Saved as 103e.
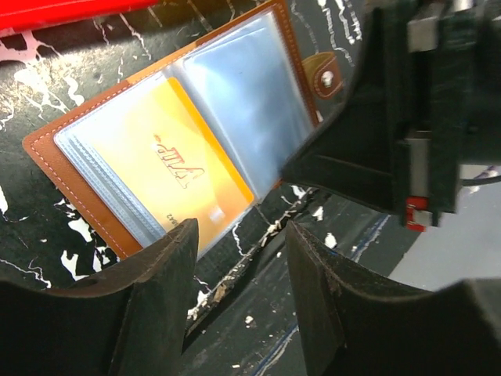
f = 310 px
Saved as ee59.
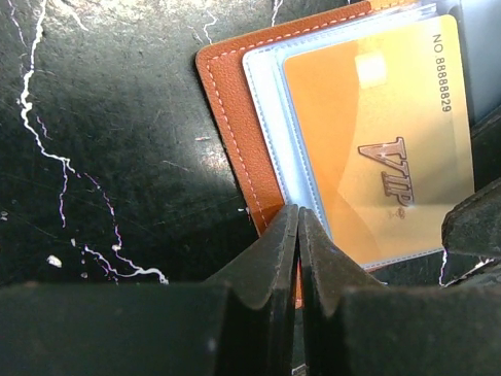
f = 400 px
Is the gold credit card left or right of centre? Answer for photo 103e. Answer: Left
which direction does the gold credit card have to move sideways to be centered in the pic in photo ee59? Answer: Left
